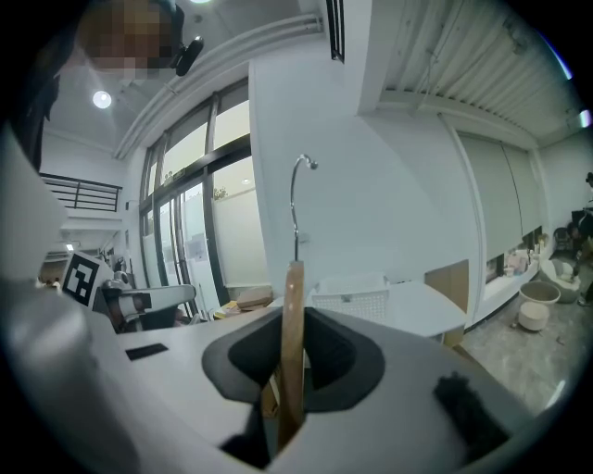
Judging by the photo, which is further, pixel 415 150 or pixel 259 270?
pixel 259 270

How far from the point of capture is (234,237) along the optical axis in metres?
1.751

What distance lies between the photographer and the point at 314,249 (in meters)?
1.224

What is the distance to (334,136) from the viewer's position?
1.161 meters

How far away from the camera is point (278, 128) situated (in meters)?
1.274

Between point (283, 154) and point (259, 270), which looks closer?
point (283, 154)

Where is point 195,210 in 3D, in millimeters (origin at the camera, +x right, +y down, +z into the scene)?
(-1575, -435, 1853)

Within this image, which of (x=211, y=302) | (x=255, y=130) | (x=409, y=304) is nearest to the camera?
(x=409, y=304)

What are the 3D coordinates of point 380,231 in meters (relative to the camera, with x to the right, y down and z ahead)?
(0.711, -0.059, 1.101)

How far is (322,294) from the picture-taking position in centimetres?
55.4

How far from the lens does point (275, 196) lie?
4.224 feet

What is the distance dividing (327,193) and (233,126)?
199.5cm

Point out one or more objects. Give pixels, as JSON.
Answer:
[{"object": "metal hook", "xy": [292, 202]}]

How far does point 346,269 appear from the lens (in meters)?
1.164

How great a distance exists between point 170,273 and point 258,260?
186.1 centimetres

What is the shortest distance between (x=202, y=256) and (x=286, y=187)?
63.06 inches

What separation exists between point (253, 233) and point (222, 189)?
2.808 ft

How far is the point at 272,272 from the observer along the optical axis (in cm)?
129.3
